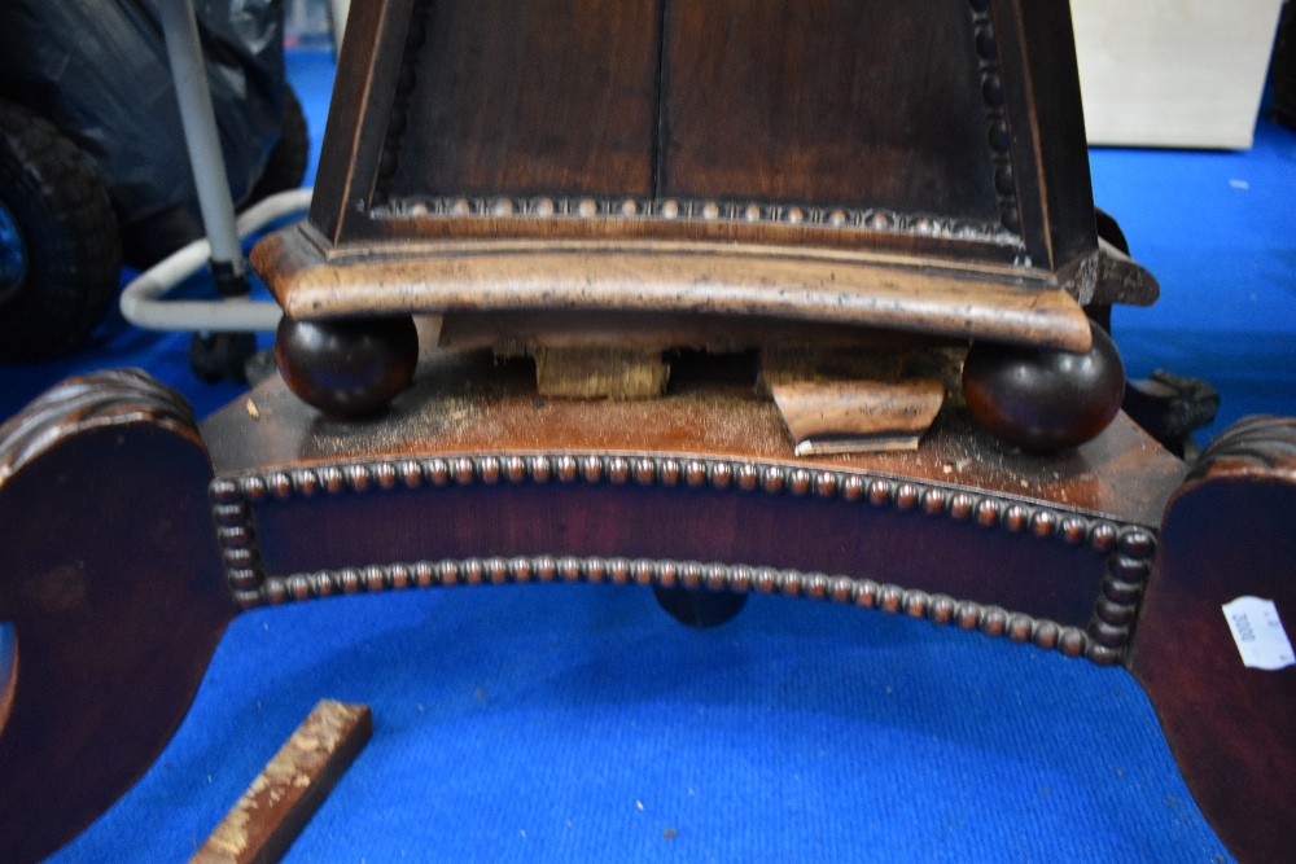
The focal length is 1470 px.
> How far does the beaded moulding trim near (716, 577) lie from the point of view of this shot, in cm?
67.0 cm
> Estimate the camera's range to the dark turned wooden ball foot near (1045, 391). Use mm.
619 mm
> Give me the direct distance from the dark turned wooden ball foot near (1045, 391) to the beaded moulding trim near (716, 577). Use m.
0.168 m
